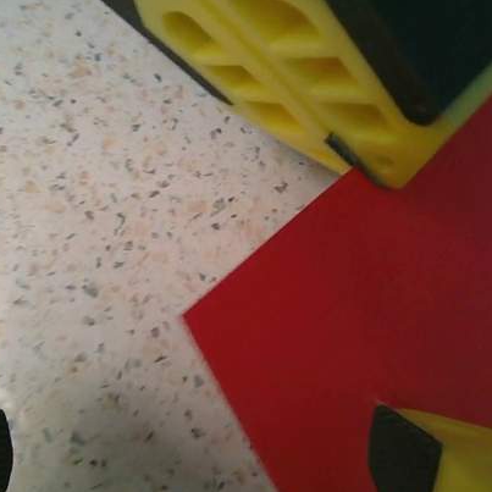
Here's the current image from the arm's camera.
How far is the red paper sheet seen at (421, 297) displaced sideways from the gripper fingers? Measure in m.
Right 0.053 metres
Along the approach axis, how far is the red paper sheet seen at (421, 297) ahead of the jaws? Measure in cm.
2.6 centimetres
